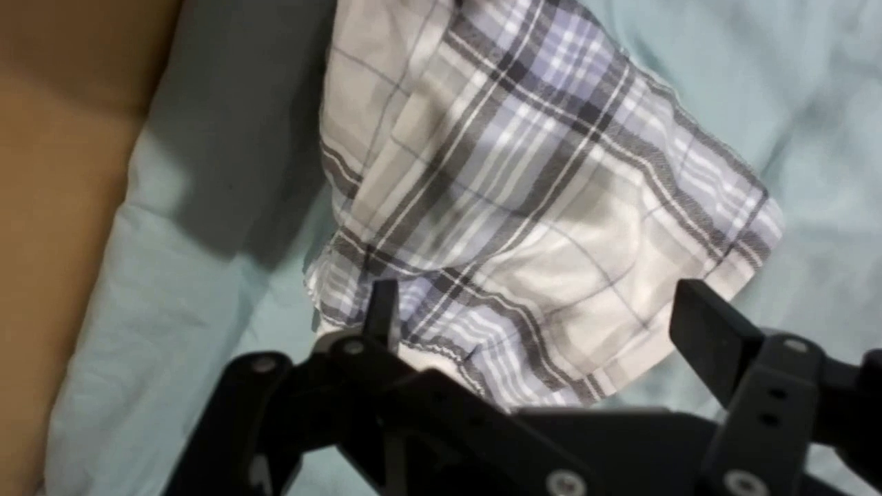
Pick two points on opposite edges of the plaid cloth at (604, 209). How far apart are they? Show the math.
Physical span: about 23.8 cm
Edges: (332, 186), (781, 224)
Span in the image = sqrt((781 - 332)^2 + (224 - 186)^2) = 451 px
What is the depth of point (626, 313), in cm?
26.1
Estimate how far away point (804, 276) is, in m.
0.307
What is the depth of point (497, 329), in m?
0.278
